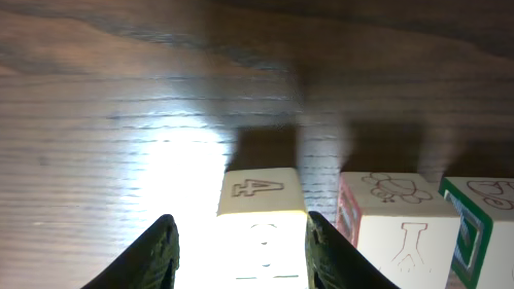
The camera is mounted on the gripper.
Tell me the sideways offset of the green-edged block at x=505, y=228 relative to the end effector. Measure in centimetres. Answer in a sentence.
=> Lining my fingers up with the green-edged block at x=505, y=228 takes a sideways move of 8.3 centimeters right.
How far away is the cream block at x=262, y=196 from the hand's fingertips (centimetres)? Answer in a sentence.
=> The gap between the jaw tips and the cream block at x=262, y=196 is about 2.2 centimeters.
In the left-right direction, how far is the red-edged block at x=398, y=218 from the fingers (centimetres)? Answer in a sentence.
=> The sideways correction needed to align the end effector with the red-edged block at x=398, y=218 is 5.1 centimeters right.
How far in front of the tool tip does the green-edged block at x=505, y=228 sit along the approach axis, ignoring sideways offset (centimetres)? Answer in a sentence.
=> Moving straight along its axis, the tool tip reaches the level of the green-edged block at x=505, y=228 after 0.7 centimeters.
